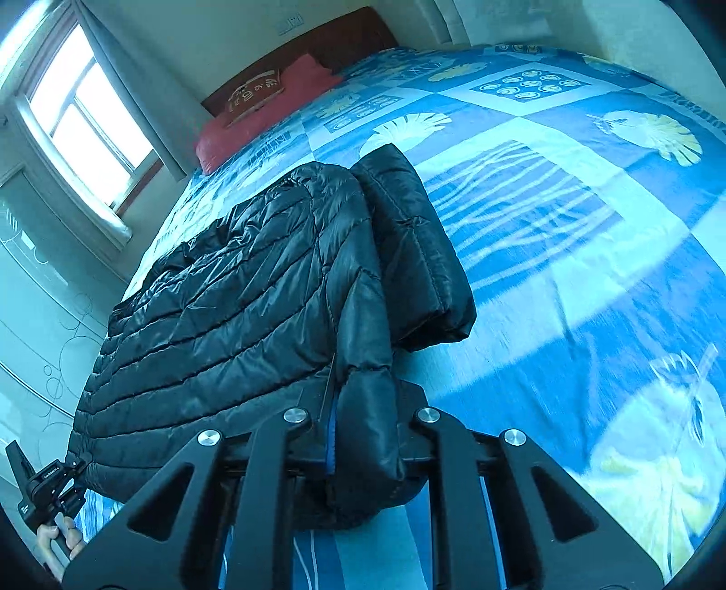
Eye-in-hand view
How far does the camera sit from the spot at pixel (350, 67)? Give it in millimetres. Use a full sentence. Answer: Seen from the camera, the spot at pixel (350, 67) lies at a depth of 1113 mm.
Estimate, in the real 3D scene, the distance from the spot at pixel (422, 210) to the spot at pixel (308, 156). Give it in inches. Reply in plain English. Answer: Straight-line distance, the spot at pixel (422, 210) to the spot at pixel (308, 156): 15.2 in.
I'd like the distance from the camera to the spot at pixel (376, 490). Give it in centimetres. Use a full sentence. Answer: The estimated depth of the spot at pixel (376, 490) from the camera is 6.7 cm.
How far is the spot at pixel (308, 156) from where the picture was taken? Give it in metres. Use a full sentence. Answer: Looking through the camera, the spot at pixel (308, 156) is about 0.439 m away.
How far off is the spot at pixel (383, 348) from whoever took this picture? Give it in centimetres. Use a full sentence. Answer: The spot at pixel (383, 348) sits 9.2 cm from the camera.
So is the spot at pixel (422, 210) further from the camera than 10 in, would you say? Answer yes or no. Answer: no
